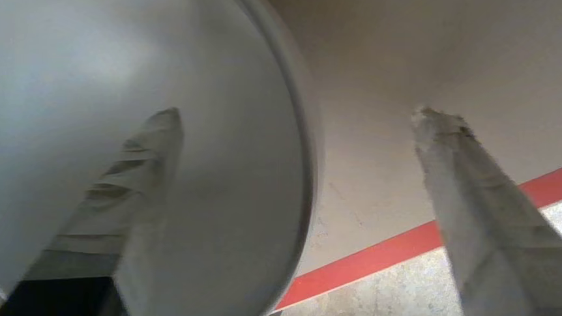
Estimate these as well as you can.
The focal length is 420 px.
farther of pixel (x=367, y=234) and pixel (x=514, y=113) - pixel (x=367, y=234)
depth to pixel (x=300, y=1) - 5.3 inches
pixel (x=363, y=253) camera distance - 5.9 inches
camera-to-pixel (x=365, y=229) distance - 5.8 inches
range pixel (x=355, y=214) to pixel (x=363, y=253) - 0.6 inches
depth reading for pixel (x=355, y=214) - 5.8 inches
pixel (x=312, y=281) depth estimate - 6.3 inches
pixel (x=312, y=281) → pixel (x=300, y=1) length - 3.9 inches
